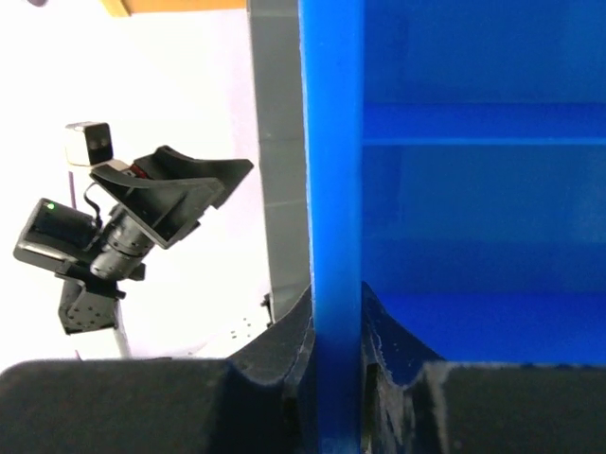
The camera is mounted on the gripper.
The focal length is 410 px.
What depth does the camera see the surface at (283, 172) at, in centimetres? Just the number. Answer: 37.7
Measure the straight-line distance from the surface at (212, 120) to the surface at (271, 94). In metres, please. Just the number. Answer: 0.525
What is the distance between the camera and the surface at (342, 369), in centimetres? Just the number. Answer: 10.1
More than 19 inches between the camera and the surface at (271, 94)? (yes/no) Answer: No.
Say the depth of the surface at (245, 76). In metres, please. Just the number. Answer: 0.829
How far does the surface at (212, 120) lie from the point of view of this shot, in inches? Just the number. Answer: 33.1
